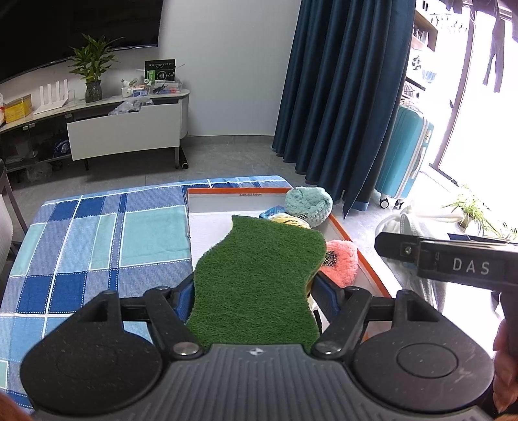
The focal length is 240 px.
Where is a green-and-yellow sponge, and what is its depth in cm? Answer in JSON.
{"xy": [251, 281], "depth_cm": 12.3}
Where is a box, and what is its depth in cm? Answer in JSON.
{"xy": [159, 70], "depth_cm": 116.5}
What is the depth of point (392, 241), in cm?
14.3
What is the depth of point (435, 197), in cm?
168.0
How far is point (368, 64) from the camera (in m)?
0.843
